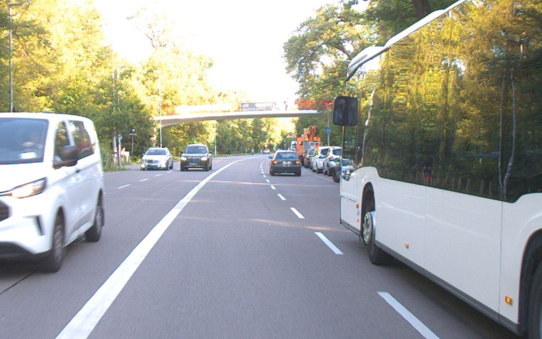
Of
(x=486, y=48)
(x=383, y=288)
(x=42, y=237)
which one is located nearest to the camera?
(x=486, y=48)

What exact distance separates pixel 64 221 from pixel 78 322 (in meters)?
3.20

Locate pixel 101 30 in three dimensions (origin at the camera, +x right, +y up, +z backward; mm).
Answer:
(-15896, 12401, -70587)

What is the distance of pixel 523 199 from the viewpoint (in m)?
5.47

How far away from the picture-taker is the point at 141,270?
375 inches

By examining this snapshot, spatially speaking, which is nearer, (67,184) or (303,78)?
(67,184)

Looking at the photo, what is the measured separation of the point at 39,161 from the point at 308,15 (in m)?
67.1

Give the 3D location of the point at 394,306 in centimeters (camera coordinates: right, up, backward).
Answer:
(123, -129, -767)

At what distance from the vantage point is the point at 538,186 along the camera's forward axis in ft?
16.8

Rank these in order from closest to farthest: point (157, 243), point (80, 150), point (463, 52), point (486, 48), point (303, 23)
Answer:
point (486, 48) < point (463, 52) < point (80, 150) < point (157, 243) < point (303, 23)

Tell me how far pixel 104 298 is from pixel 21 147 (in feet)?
15.1

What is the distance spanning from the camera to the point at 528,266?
529cm

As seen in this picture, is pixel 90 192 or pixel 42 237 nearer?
pixel 42 237

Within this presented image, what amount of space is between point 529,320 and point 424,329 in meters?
1.63

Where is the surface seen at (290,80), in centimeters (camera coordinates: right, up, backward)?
(196, 884, -7908)

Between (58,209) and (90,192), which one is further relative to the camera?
(90,192)

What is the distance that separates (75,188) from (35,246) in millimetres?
1148

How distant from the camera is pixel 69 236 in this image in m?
9.94

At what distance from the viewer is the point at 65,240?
9701 mm

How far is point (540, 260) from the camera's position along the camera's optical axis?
5.11 meters

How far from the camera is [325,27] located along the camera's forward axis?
70.5 metres

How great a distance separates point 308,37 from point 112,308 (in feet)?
219

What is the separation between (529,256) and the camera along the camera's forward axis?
5232mm
